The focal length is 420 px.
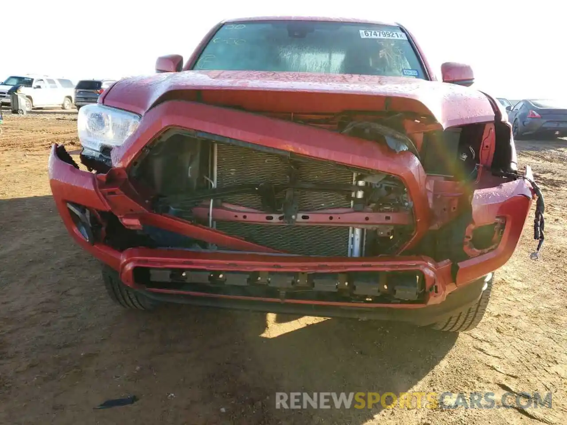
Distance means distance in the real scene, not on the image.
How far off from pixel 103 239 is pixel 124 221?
0.20 meters

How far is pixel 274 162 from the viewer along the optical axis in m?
2.17

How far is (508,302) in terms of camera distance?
10.4 ft

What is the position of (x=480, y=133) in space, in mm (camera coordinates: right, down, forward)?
(1042, -415, 2225)

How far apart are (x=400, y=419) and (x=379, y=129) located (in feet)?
4.54

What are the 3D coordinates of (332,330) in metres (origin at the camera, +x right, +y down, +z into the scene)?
(0.32, 0.77, 2.74)

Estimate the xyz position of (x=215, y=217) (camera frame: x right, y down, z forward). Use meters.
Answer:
(-0.34, 0.03, 2.15)

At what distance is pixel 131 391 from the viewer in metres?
2.12

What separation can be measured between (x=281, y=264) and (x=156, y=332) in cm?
120

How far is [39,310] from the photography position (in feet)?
9.25

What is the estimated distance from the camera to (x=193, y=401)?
2.07m

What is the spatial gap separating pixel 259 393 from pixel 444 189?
1.36 meters

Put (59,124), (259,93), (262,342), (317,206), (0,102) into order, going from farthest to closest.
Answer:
(0,102) > (59,124) > (262,342) > (317,206) > (259,93)

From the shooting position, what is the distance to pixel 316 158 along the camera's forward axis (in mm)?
1823

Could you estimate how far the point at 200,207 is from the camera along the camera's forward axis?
2.16 metres

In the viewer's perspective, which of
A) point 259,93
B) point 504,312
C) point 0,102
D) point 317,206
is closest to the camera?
point 259,93

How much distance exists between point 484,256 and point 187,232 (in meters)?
1.42

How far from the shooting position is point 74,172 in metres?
2.04

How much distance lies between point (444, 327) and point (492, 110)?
1.28m

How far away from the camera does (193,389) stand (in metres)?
2.15

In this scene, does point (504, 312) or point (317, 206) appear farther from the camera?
point (504, 312)

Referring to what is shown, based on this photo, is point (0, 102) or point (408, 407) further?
point (0, 102)

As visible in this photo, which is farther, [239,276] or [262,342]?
[262,342]
